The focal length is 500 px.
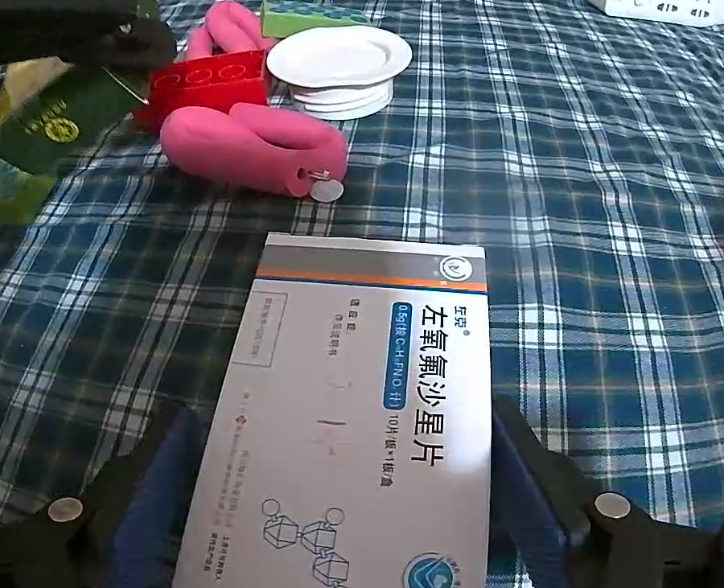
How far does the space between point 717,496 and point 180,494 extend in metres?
0.141

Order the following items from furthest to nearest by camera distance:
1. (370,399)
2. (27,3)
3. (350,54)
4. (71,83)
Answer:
(350,54) > (71,83) > (370,399) > (27,3)

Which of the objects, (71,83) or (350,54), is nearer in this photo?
(71,83)

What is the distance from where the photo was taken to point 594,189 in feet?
0.587

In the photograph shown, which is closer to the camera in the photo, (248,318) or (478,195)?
(248,318)

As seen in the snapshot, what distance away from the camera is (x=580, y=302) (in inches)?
5.84

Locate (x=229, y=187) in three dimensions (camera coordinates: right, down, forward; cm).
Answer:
(-5.1, -4.1, 18.3)

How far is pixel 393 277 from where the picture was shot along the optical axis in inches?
5.29

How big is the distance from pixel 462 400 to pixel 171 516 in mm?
68

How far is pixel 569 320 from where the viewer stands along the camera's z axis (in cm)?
14.4

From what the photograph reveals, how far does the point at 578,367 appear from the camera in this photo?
13.5 centimetres

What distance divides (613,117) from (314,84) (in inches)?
5.73

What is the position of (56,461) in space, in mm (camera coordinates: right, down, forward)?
(-88, 50, 119)

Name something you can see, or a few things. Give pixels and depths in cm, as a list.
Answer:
- white medicine box [345, 437]: 10.6 cm

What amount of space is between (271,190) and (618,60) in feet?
0.772

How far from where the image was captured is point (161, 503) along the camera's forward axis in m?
0.085

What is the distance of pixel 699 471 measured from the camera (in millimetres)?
112

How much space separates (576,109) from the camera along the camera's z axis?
215 mm
